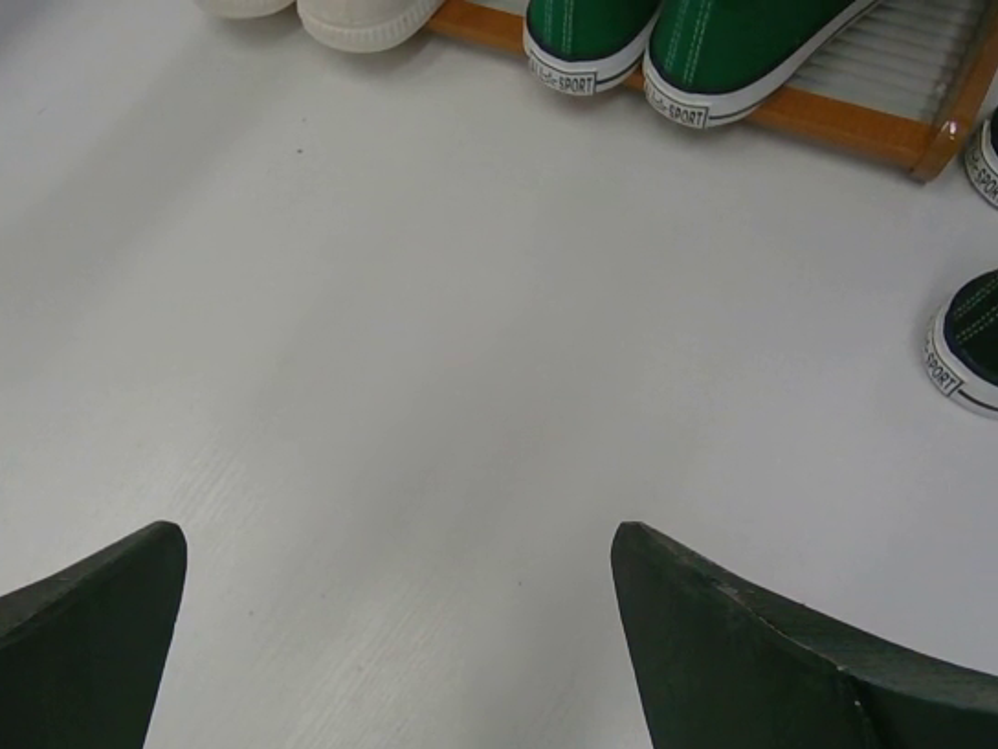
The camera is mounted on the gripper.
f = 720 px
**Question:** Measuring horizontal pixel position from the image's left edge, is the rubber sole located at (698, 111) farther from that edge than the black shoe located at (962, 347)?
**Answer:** no

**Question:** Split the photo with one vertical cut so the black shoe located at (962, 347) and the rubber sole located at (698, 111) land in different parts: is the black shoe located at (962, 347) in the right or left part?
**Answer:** right

